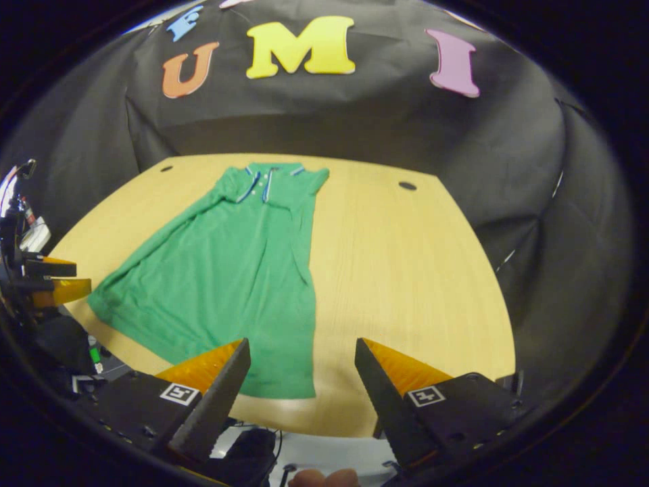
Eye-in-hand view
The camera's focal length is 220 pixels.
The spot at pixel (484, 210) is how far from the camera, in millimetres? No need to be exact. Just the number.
578
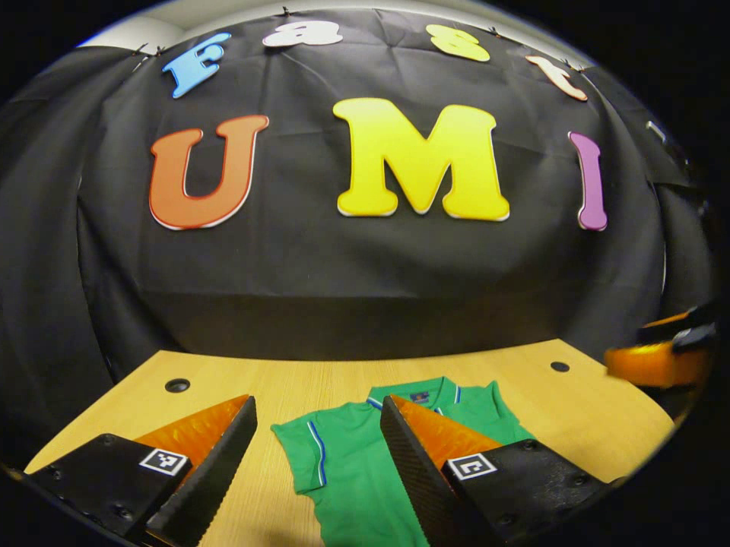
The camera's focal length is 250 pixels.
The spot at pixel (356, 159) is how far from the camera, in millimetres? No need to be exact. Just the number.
384
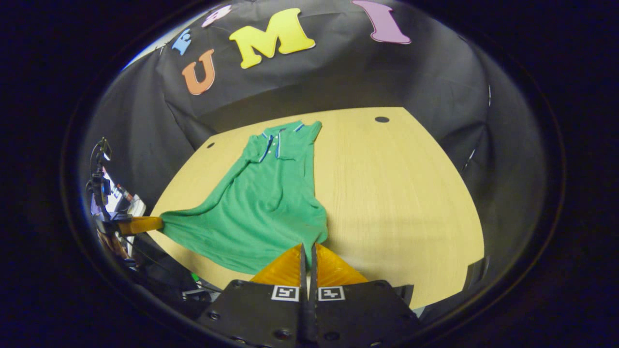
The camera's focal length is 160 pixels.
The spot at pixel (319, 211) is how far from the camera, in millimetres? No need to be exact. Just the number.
277
